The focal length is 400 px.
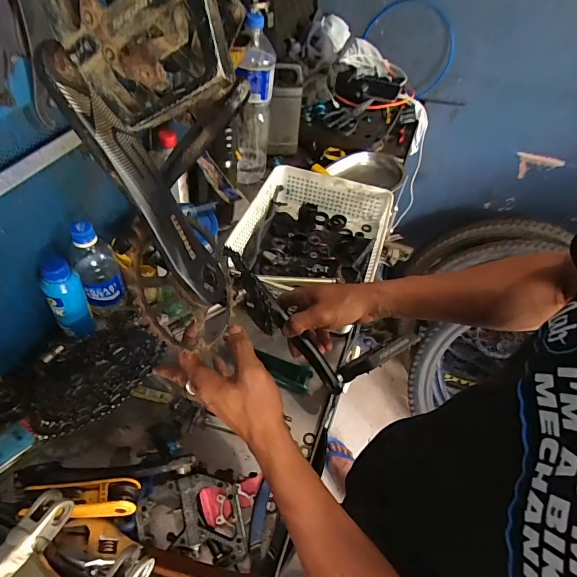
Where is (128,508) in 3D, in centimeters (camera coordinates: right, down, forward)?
(-17.8, 24.4, 41.2)

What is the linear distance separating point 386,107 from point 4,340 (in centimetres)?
99.0

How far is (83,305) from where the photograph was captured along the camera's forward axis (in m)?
0.551

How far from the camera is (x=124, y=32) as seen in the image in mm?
224

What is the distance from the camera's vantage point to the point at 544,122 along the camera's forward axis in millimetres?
1169

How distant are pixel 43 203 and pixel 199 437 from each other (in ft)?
1.181

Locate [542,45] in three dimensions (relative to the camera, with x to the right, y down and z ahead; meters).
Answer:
(0.629, -0.599, 1.073)

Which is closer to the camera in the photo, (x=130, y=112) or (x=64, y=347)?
(x=130, y=112)

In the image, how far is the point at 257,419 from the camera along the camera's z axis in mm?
365

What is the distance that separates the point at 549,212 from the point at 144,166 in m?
1.408

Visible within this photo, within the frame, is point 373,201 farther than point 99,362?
Yes

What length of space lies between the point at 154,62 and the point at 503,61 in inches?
47.30

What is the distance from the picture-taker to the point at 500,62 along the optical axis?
113.0 centimetres

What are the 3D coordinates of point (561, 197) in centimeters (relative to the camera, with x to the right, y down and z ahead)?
(84.2, -27.2, 129.3)

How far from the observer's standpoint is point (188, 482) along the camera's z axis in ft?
1.437

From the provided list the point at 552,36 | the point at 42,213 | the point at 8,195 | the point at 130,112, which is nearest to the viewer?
the point at 130,112

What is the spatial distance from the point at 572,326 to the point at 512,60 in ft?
3.727

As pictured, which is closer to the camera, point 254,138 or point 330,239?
point 330,239

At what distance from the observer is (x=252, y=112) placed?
0.800 meters

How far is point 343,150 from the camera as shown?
1.010 meters

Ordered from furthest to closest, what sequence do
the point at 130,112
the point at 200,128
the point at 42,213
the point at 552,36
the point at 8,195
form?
the point at 552,36 > the point at 42,213 > the point at 8,195 > the point at 200,128 > the point at 130,112

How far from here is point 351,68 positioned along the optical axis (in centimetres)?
113.5

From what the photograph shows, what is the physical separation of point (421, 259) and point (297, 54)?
0.761 meters
